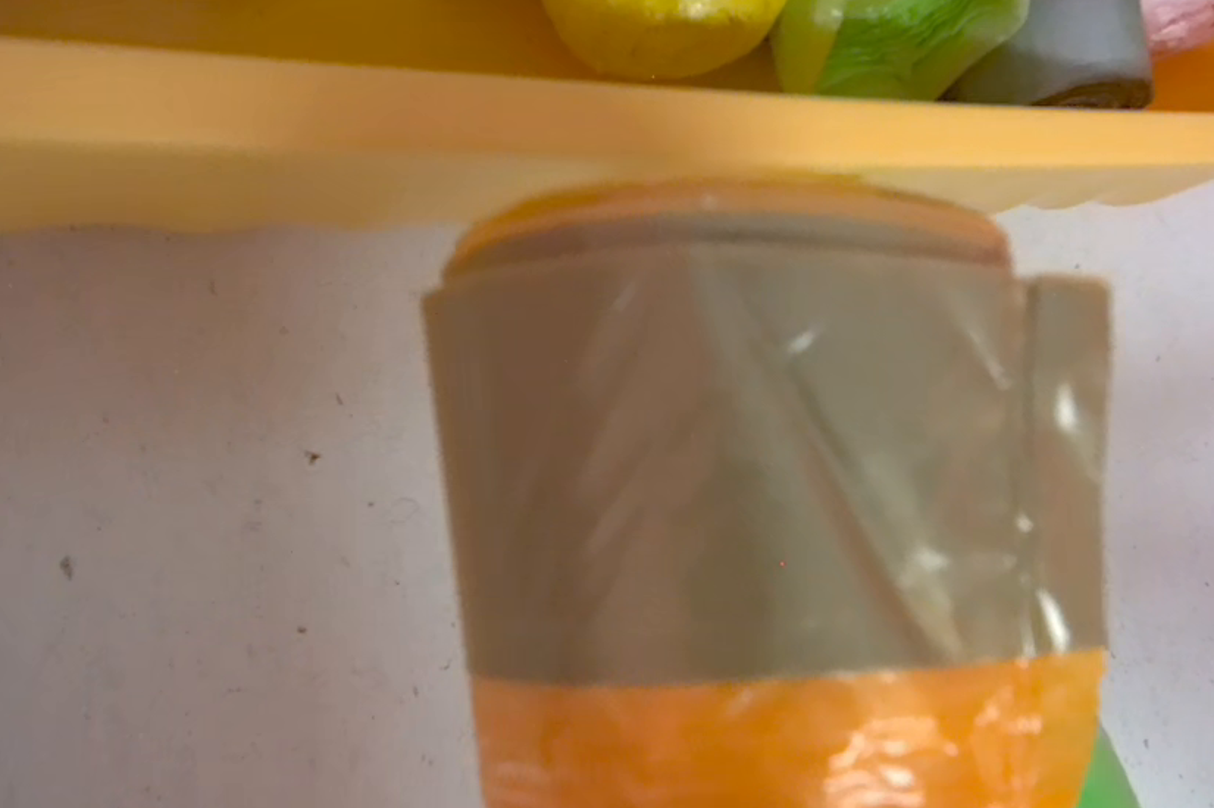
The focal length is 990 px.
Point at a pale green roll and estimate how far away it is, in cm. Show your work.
Location: (860, 40)
Edges: (773, 48), (1021, 20)
Size in the image = sqrt((1021 - 773)^2 + (48 - 20)^2) = 250 px
Actual size ≈ 4.7 cm
Distance = focal length * actual size / size in the image = 990 * 4.7 / 250 = 18.6 cm
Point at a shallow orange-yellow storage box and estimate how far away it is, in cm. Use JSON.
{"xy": [174, 83], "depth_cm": 8.7}
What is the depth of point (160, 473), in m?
0.144
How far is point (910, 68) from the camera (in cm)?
19.4
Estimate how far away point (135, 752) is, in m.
0.139
